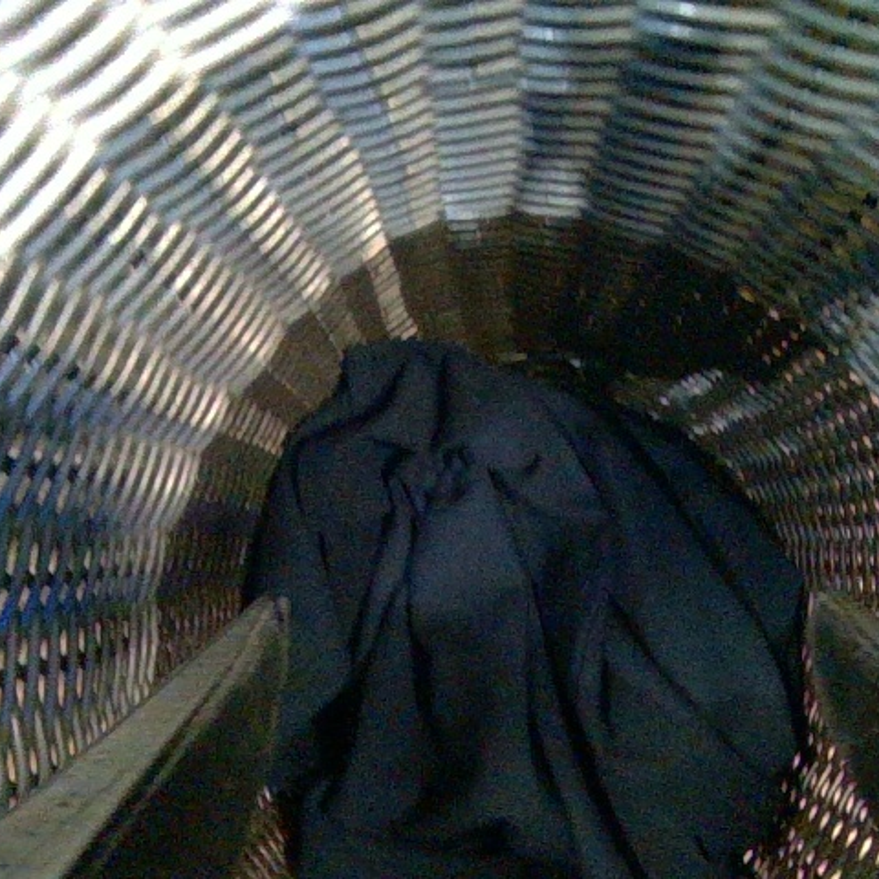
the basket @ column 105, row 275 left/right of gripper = Left.
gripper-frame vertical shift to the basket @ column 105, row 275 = Up by 5 millimeters.
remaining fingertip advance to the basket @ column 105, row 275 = 141 millimeters.
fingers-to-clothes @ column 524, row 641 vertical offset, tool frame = Down by 149 millimeters.
